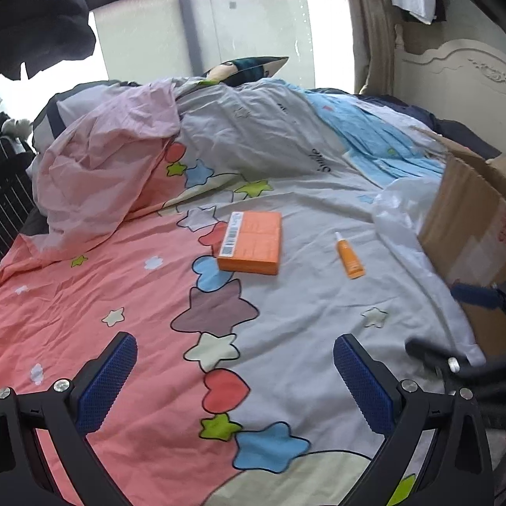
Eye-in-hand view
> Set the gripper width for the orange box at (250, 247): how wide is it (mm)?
To fit around the orange box at (250, 247), the fingers should spread 76 millimetres.
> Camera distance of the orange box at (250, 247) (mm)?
The depth of the orange box at (250, 247) is 301 millimetres.
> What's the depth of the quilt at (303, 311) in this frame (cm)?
Measured from the camera, the quilt at (303, 311) is 25.6 centimetres away.
